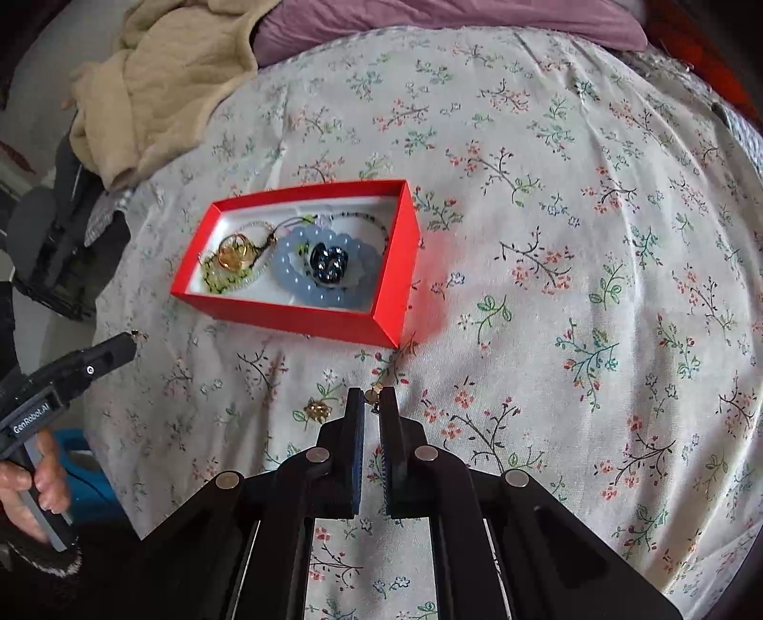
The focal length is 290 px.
1. Is the black ornament over 5.2 centimetres wide? Write 1 for yes and 0 for no.
0
2. From the black ornament seen at column 327, row 261 to the red jewelry box seen at column 380, row 325: what is the 3D move in camera-relative left/right, up/down and forward/back? Measure in centimeters. Roughly is fine.
right: 3 centimetres, down: 4 centimetres, back: 2 centimetres
